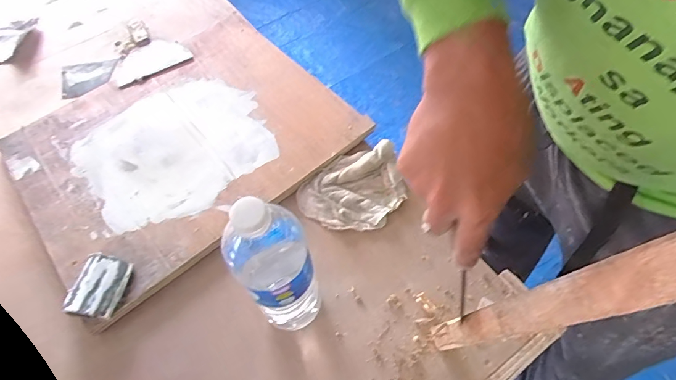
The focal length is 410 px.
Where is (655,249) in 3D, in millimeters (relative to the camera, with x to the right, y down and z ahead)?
(170, 32, 217)

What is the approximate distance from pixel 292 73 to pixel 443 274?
1.487 ft

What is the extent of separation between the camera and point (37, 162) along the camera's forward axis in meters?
0.683

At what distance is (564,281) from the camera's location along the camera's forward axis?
0.281m

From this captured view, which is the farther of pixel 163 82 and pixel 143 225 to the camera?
pixel 163 82

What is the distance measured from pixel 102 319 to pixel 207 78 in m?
0.448

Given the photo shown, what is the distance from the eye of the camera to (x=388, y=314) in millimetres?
529

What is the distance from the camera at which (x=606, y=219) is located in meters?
0.467

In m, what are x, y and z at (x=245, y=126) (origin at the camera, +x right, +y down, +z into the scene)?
(-0.158, -0.109, 0.690)

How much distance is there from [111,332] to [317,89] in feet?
1.630

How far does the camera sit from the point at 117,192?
64.0cm

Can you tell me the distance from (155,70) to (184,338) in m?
0.516

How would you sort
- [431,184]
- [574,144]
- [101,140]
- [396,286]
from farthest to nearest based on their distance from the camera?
[101,140] > [396,286] > [574,144] > [431,184]

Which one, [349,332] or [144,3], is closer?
[349,332]

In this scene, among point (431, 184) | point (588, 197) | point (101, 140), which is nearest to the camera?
point (431, 184)

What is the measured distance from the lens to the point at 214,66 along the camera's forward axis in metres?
0.776

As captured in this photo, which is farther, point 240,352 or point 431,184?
point 240,352

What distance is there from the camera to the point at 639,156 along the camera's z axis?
31.4cm

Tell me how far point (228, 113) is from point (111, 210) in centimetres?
24.3

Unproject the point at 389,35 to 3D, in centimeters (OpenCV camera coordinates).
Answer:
(23.7, -71.0, 186.3)

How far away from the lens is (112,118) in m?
0.727

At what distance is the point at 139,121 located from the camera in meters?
0.713

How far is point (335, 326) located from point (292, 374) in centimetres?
7.8
